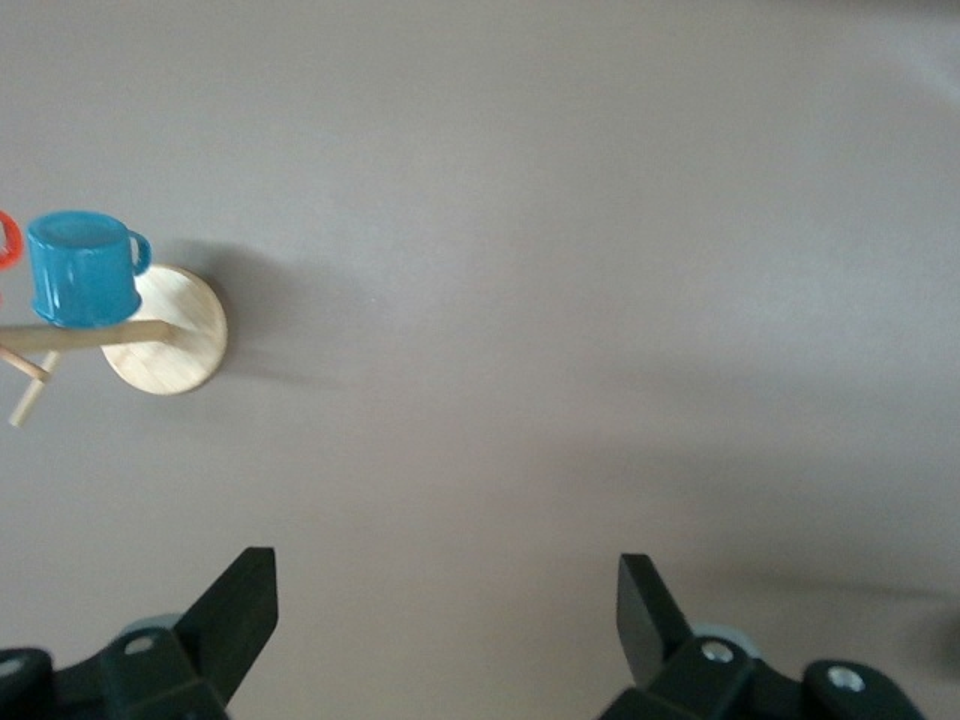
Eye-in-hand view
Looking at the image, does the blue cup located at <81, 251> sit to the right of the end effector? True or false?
false
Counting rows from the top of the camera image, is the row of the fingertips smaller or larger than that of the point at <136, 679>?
The row number is smaller for the fingertips.
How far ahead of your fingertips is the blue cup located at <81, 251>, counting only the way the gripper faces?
Roughly 10.7 in ahead of the tips.
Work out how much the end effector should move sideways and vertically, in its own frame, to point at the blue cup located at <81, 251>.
Shift 11.3 in to the left and 4.9 in up.
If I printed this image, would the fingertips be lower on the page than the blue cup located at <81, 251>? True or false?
True.
